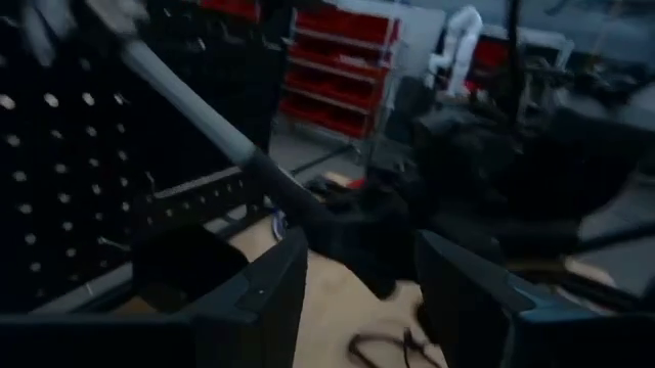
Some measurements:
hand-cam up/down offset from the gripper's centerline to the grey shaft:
up by 0.007 m
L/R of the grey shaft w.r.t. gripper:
left
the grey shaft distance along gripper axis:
0.126 m
